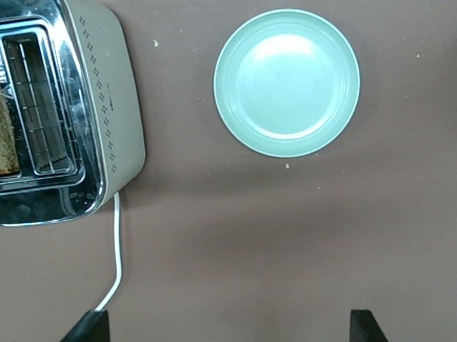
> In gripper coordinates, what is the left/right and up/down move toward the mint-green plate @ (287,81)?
Move the gripper 5.2 cm right and 14.2 cm up.
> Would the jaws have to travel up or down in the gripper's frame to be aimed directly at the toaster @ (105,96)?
In the gripper's frame, pointing straight at the toaster @ (105,96) requires the gripper to move up.
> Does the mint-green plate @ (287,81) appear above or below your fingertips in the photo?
The mint-green plate @ (287,81) appears above the fingertips in the photo.
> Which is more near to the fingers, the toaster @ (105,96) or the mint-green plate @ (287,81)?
It would be the toaster.
